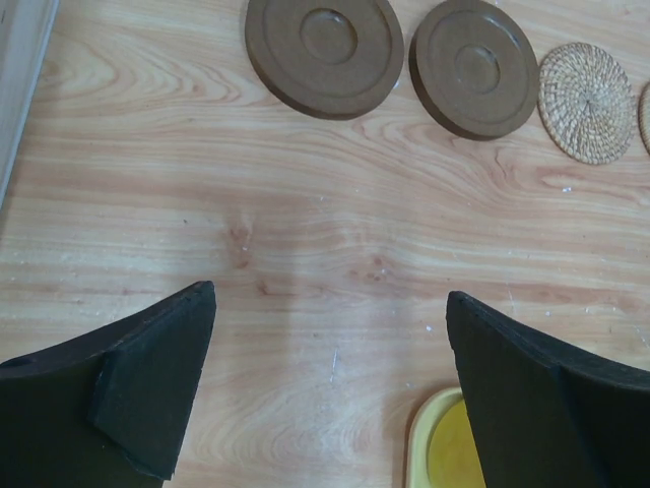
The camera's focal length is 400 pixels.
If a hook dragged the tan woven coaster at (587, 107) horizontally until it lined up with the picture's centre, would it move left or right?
left
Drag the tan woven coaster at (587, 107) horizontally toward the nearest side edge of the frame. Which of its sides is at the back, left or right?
left
